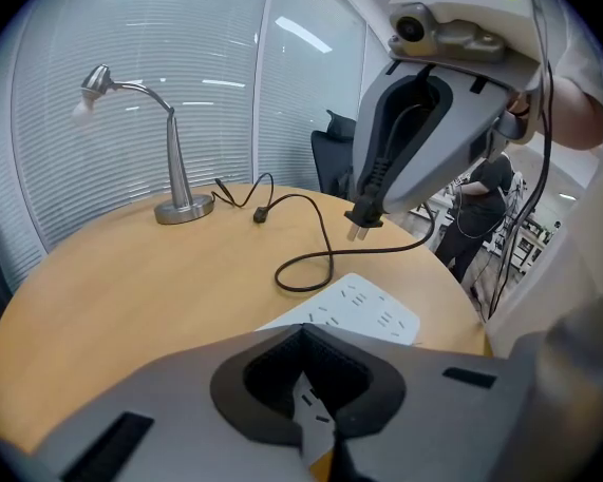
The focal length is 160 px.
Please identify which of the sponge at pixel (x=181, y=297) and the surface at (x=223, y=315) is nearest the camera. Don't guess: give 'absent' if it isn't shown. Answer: absent
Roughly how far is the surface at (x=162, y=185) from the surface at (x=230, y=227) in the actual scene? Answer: Approx. 55.4 cm.
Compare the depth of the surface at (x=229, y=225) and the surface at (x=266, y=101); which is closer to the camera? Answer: The surface at (x=229, y=225).
